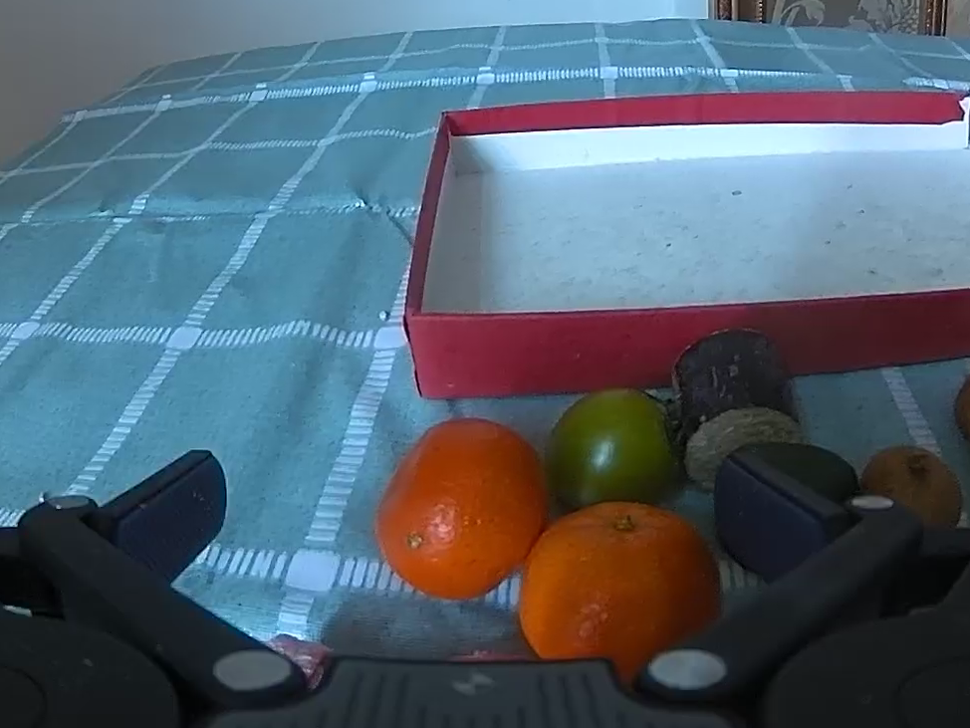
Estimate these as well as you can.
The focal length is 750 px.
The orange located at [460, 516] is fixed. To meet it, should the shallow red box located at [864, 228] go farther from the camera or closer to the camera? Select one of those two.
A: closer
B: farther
A
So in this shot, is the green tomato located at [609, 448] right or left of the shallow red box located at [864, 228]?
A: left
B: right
A
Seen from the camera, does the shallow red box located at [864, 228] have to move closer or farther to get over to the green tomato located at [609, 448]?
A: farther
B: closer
B
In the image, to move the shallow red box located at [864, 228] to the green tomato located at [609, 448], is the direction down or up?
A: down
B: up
A
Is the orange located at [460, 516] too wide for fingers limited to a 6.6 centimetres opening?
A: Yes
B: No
B
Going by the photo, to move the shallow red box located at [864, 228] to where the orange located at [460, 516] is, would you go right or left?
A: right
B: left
B
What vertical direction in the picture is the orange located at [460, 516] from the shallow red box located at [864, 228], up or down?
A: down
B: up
A
